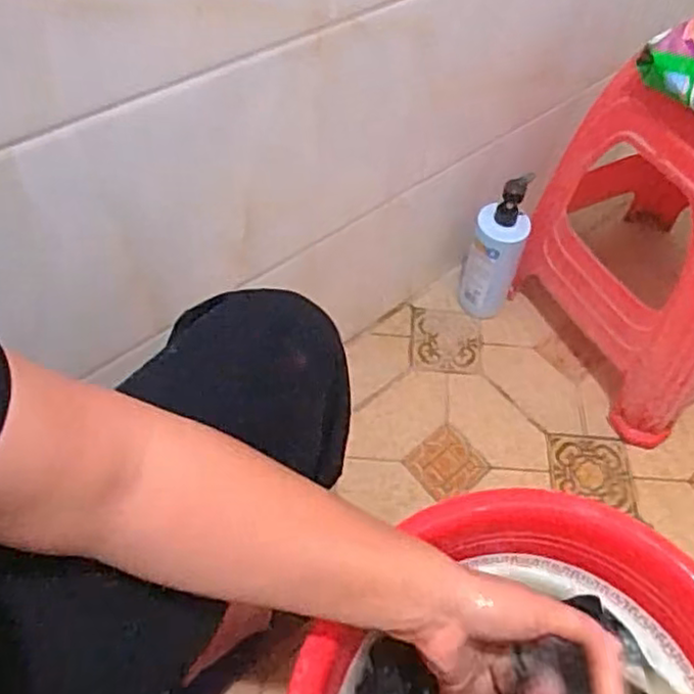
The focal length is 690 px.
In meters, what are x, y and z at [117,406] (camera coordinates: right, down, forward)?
(-0.123, 0.029, 0.399)

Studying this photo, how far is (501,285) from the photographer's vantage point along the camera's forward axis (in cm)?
106.7

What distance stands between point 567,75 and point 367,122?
43.2cm

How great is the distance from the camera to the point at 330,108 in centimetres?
74.0

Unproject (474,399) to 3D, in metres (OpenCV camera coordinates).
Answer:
(0.199, 0.075, 1.059)

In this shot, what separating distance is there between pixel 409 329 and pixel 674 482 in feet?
1.478

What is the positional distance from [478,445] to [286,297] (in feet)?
1.954

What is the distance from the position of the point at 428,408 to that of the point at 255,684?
0.408m

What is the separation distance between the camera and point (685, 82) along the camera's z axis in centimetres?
67.3

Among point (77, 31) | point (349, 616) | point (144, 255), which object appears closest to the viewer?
point (349, 616)

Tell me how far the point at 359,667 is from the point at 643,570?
0.230 m

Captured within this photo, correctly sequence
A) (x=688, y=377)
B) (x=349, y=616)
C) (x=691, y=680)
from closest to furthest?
(x=349, y=616)
(x=691, y=680)
(x=688, y=377)

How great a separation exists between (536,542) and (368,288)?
1.637 feet

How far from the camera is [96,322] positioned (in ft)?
2.269

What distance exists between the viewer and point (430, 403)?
3.449 ft

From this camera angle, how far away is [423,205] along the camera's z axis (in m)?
0.987

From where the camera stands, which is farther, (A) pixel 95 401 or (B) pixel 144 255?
(B) pixel 144 255

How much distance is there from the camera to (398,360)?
3.593ft

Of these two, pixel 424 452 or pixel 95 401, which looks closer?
pixel 95 401

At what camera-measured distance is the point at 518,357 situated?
3.570 ft

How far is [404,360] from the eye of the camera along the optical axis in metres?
1.096

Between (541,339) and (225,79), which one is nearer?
(225,79)

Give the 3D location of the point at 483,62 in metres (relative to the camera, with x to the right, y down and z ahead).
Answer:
(0.185, -0.382, 0.863)
